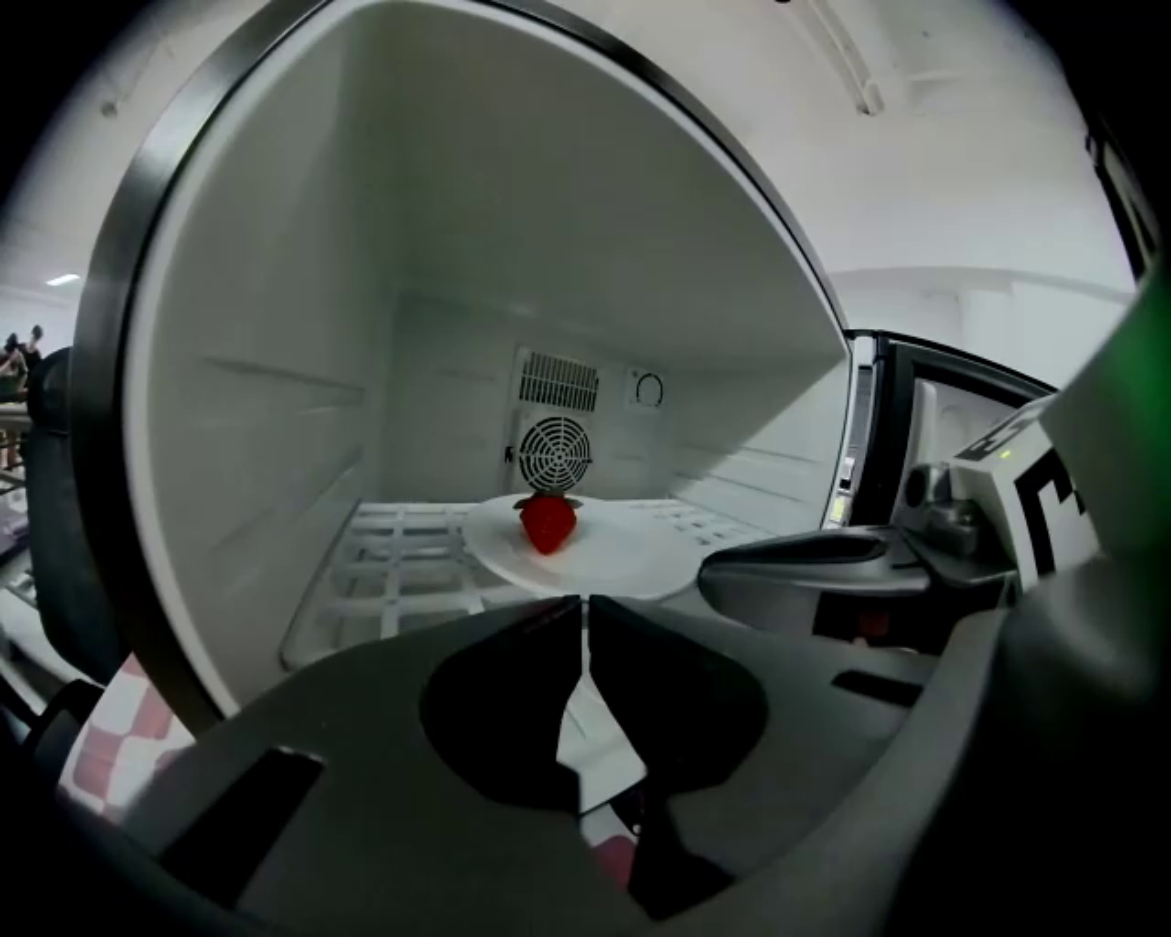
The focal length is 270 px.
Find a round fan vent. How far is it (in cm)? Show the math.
Pixel: (555, 451)
Edge pixels: (518, 454), (588, 454)
Size in the image = 588 - 518 = 70 px
Actual size ≈ 7.2 cm
Distance from the camera = focal length × actual size / size in the image = 270 × 7.2 / 70 = 27.8 cm
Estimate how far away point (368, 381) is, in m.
0.16
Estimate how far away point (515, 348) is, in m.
0.23
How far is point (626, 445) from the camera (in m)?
0.33
